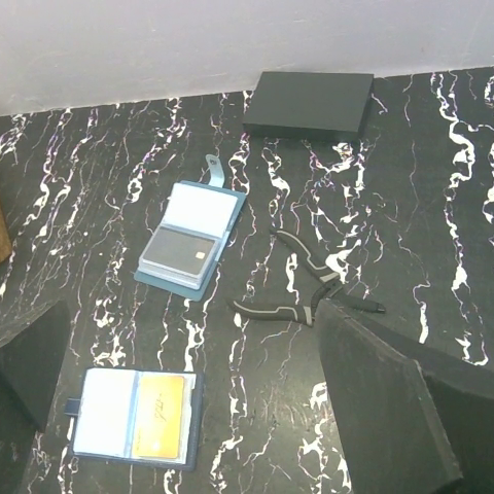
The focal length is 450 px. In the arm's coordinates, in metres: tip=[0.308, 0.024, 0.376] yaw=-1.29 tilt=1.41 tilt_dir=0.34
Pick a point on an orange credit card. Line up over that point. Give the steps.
Orange credit card: at (160, 415)
Going straight down, the gripper lands at: (307, 440)
Error right in the image ≈ -0.156 m
Error up in the image ≈ 0.033 m
Image right, in the arm's axes = (cos(yaw), sin(yaw)) = (cos(-1.29), sin(-1.29)) = (0.277, -0.961)
Image up, in the arm's axes = (-sin(yaw), cos(yaw)) = (0.961, 0.277)
Move = error right · image right + error up · image up = -0.156 · (0.277, -0.961) + 0.033 · (0.961, 0.277) = (-0.011, 0.159) m
Target = tip + move = (0.308, 0.024) + (-0.011, 0.159) = (0.297, 0.183) m
Distance to move = √((-0.011)² + 0.159²) = 0.159 m
Lined up before the move (within 0.02 m)? 0.159 ≥ 0.02, so no
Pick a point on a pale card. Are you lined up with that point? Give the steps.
Pale card: at (105, 412)
Going straight down, the gripper lands at: (307, 440)
Error right in the image ≈ -0.224 m
Error up in the image ≈ 0.040 m
Image right, in the arm's axes = (cos(yaw), sin(yaw)) = (cos(-1.29), sin(-1.29)) = (0.277, -0.961)
Image up, in the arm's axes = (-sin(yaw), cos(yaw)) = (0.961, 0.277)
Move = error right · image right + error up · image up = -0.224 · (0.277, -0.961) + 0.040 · (0.961, 0.277) = (-0.024, 0.226) m
Target = tip + move = (0.308, 0.024) + (-0.024, 0.226) = (0.284, 0.250) m
Distance to move = √((-0.024)² + 0.226²) = 0.227 m
Lined up (within 0.02 m)? 0.227 ≥ 0.02, so no
